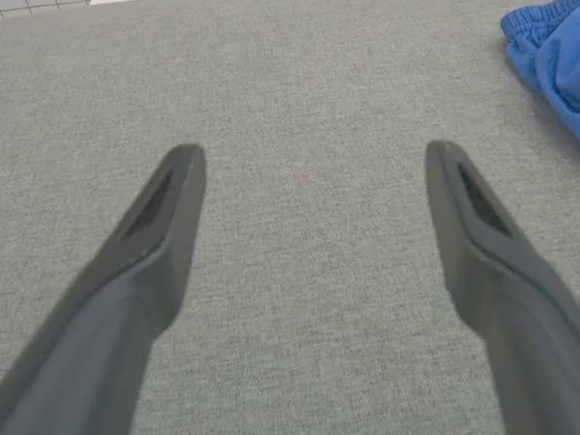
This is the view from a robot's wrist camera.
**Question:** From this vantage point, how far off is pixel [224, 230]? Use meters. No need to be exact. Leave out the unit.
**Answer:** 0.27

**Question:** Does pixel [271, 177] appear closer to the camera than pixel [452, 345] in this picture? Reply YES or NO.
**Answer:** NO

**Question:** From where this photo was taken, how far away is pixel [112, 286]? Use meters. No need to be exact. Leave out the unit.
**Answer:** 0.08

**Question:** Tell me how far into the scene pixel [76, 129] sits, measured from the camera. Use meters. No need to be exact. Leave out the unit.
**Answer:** 0.33

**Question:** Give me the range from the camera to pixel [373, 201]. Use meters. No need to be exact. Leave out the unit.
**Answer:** 0.28

